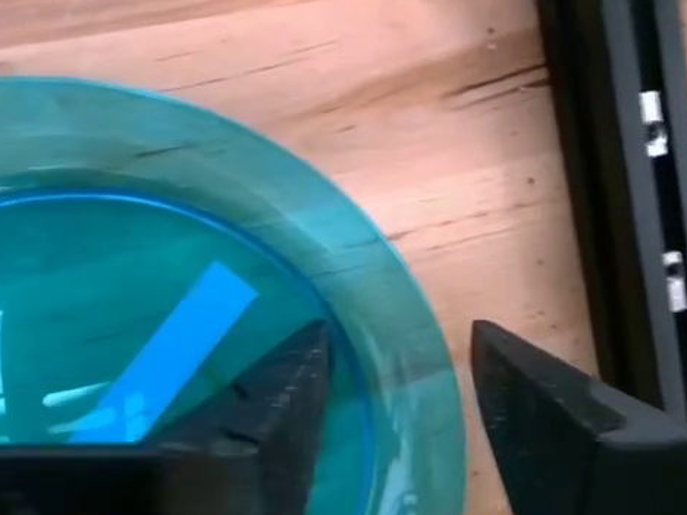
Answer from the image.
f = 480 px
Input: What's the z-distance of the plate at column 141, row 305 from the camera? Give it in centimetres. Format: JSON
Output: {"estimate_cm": 10.4}
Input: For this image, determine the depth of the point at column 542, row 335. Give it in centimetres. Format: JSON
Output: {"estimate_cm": 12.2}
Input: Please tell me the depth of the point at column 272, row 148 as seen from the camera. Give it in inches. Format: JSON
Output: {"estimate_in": 4.1}
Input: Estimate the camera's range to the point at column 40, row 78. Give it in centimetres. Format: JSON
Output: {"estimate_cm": 9.5}
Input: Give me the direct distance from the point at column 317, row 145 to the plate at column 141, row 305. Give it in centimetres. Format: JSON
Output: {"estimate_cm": 5.2}
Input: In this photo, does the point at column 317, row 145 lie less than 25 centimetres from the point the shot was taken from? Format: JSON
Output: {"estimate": true}
